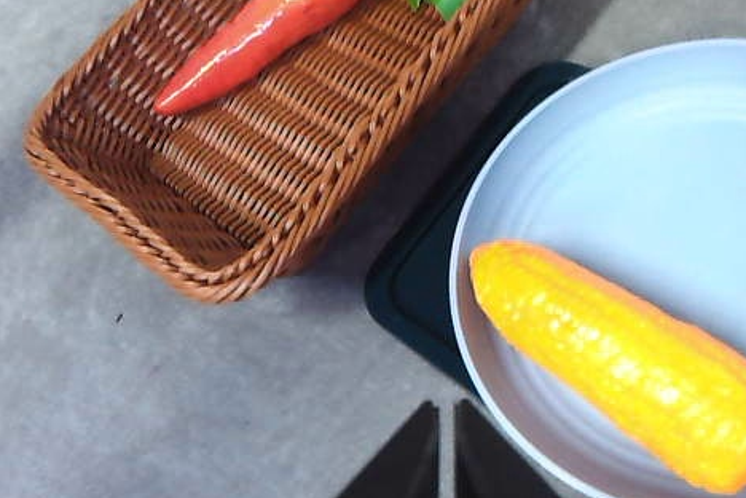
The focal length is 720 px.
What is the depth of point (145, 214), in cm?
34.1
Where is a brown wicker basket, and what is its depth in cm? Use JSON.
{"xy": [227, 193], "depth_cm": 38.6}
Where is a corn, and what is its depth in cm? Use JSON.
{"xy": [673, 387], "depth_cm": 23.7}
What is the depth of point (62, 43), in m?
0.509
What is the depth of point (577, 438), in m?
0.279
